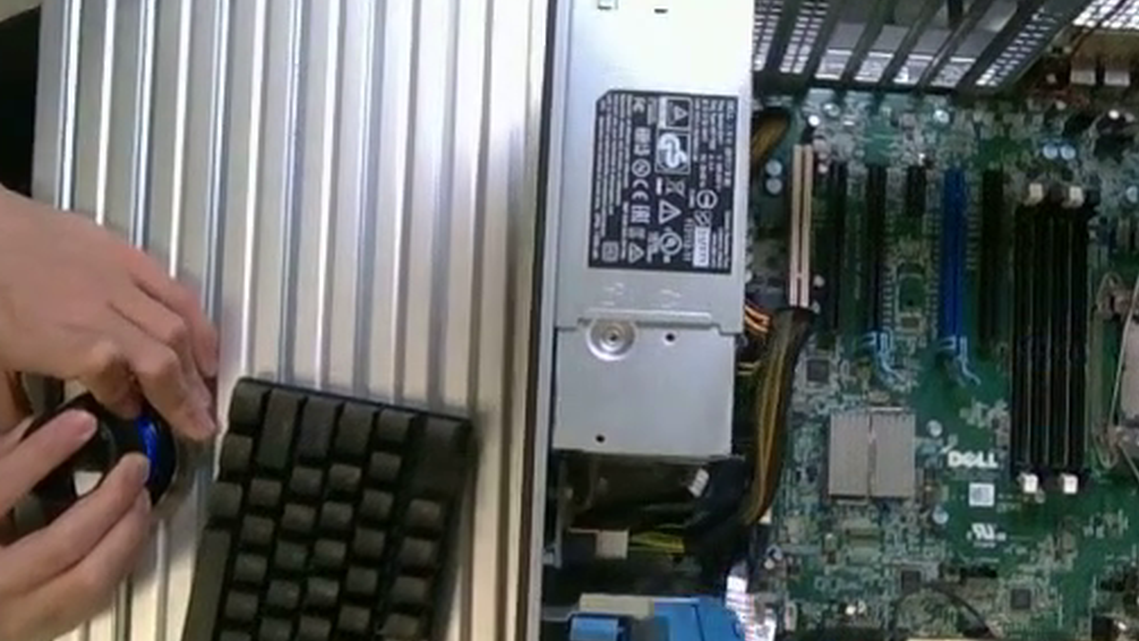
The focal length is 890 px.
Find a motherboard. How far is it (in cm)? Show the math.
Location: (1058, 426)
Edge pixels: (1041, 98), (1041, 639)
Size in pixels = 639 - 98 = 541 px
Actual size ≈ 28.7 cm
Distance = focal length * actual size / size in pixels = 890 * 28.7 / 541 = 47.2 cm
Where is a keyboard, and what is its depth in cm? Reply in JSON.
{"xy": [320, 590], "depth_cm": 44.0}
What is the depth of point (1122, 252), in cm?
46.9
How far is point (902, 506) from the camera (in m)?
0.461
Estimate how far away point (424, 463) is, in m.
0.448
